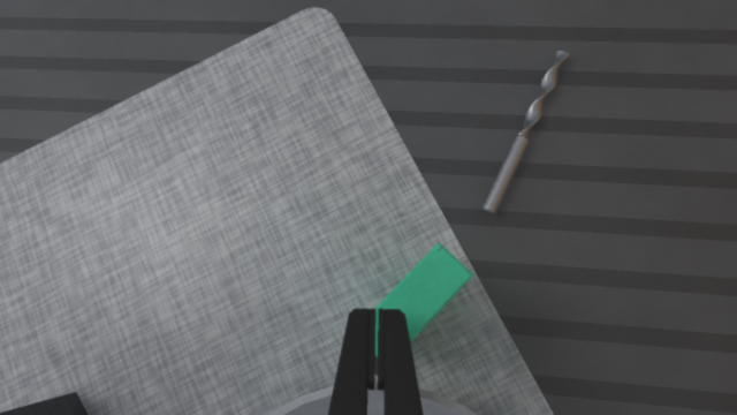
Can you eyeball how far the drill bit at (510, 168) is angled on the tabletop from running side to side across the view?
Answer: 63 deg.
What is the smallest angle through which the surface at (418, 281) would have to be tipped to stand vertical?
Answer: 90 deg.
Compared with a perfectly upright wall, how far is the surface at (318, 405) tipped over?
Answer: 29 deg.
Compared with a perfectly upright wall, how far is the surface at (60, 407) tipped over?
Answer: 0 deg.
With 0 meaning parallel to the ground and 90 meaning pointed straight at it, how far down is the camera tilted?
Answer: 78 deg.
